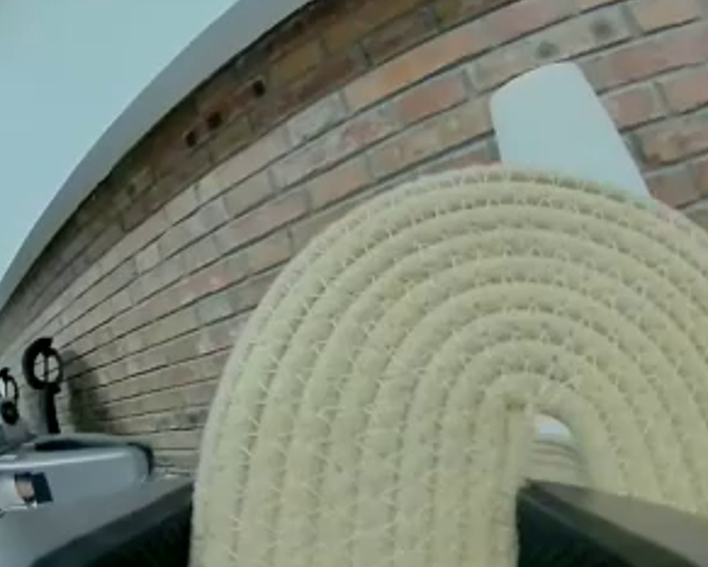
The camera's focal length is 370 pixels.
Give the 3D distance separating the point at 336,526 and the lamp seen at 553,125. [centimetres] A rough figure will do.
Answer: 41 centimetres
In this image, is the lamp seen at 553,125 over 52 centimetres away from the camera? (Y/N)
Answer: N
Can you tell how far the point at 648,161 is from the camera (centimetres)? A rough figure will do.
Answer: 41 centimetres
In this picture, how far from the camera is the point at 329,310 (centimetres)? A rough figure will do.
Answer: 9 centimetres
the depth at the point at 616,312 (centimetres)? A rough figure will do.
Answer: 9 centimetres
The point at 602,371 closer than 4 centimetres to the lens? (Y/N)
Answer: N
